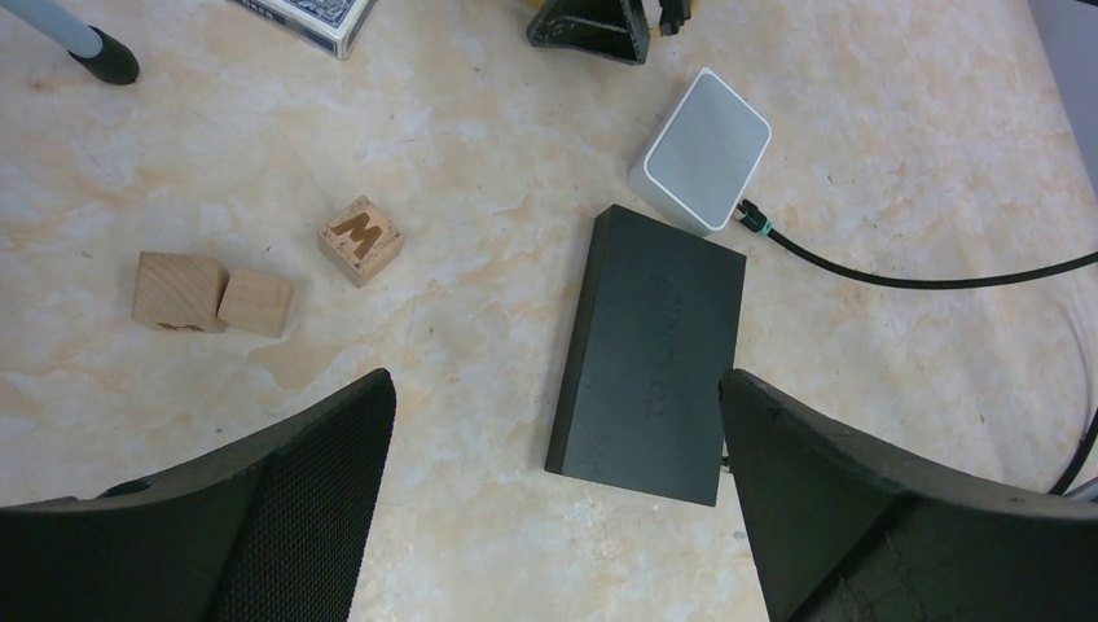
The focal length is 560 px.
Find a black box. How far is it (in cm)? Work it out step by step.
Location: (638, 434)
Edges: (629, 489), (680, 231)
Size in the image = √((680 - 629)² + (489 - 231)²) = 263 px
True size ≈ 15.6 cm
Depth = focal length · true size / size in the image = 560 · 15.6 / 263 = 33.2 cm
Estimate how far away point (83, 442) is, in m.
0.240
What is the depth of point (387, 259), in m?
0.288
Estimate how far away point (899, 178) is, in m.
0.472
